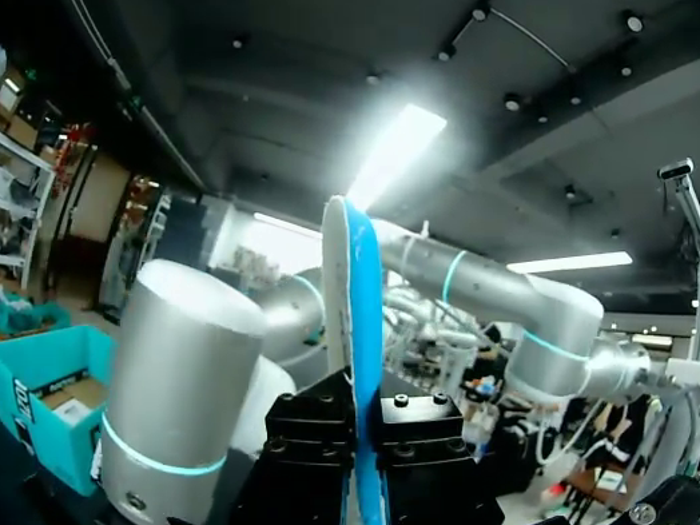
quick check: the surface at (549, 60) or the surface at (565, 171) closer to cam? Use a full sentence. For the surface at (549, 60) versus the surface at (565, 171), closer to the camera is the surface at (549, 60).
quick check: the surface at (279, 143) or the surface at (338, 99) closer to cam? Use a full sentence. For the surface at (279, 143) versus the surface at (338, 99), closer to the camera is the surface at (338, 99).
quick check: the surface at (234, 75) or the surface at (360, 285) closer to cam? Use a full sentence. For the surface at (234, 75) versus the surface at (360, 285), closer to the camera is the surface at (360, 285).
